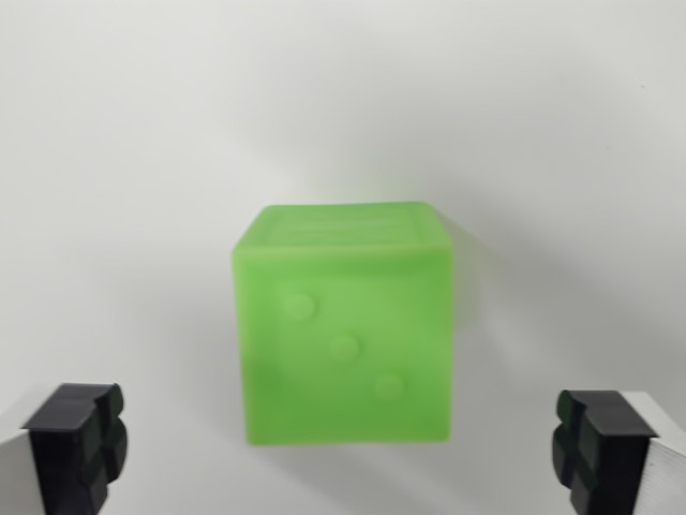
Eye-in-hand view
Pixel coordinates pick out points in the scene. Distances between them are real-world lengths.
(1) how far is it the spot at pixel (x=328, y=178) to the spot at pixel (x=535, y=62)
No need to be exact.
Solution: The spot at pixel (x=328, y=178) and the spot at pixel (x=535, y=62) are 71 millimetres apart.
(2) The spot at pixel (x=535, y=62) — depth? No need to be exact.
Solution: From the viewpoint of this photo, the spot at pixel (x=535, y=62) is 163 millimetres away.
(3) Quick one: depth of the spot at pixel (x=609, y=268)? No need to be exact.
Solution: The distance from the camera to the spot at pixel (x=609, y=268) is 181 millimetres.
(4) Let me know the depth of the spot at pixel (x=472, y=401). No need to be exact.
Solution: The depth of the spot at pixel (x=472, y=401) is 195 millimetres.
